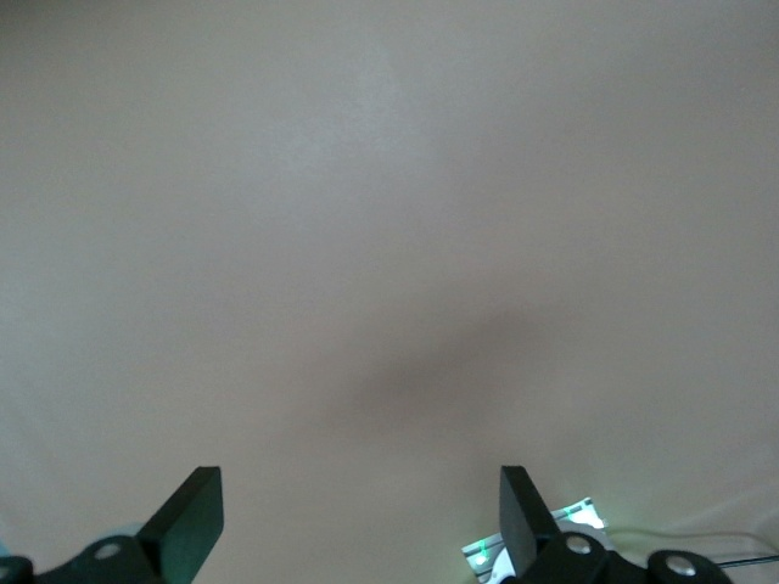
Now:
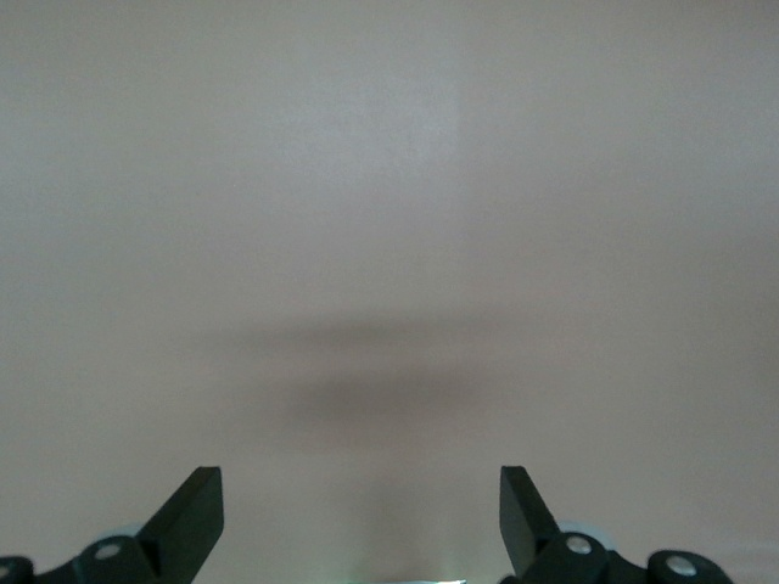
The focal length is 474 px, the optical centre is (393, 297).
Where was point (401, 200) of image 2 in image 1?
[367, 159]
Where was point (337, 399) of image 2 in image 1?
[392, 372]
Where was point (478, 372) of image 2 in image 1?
[515, 291]
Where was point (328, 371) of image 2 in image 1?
[371, 350]
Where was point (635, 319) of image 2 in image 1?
[652, 171]
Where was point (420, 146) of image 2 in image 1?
[362, 99]
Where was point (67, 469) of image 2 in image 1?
hidden
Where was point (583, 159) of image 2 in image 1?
[527, 36]
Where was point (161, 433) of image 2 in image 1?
[249, 467]
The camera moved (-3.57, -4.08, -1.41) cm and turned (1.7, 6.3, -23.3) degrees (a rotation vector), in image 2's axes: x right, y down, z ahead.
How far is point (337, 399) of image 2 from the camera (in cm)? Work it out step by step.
Same point in image 1: (392, 372)
Lens distortion: small
Without the rotation = (392, 372) rotated by (-1.7, -6.3, 23.3) degrees = (308, 370)
Parallax in x = 308 − 337 = -29 px
Pixels from centre = 308 − 393 = -85 px
Depth = (focal length × move right − pixels from centre × move ahead) ÷ parallax = (474 × (-3.57) − (-85) × (-1.41)) ÷ (-29) = (-1692.18 − 119.85) ÷ (-29) = -1812.03 ÷ (-29) = 62.5 cm
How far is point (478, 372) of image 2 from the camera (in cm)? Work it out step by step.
Same point in image 1: (515, 291)
Lens distortion: small
Without the rotation = (515, 291) rotated by (-1.7, -6.3, 23.3) degrees = (452, 342)
Parallax in y = 342 − 372 = -30 px
Pixels from centre = 342 − 297 = 45 px
Depth = (focal length × move down − pixels from centre × move ahead) ÷ parallax = (474 × (-4.08) − 45 × (-1.41)) ÷ (-30) = (-1933.92 − (-63.45)) ÷ (-30) = -1870.47 ÷ (-30) = 62.3 cm
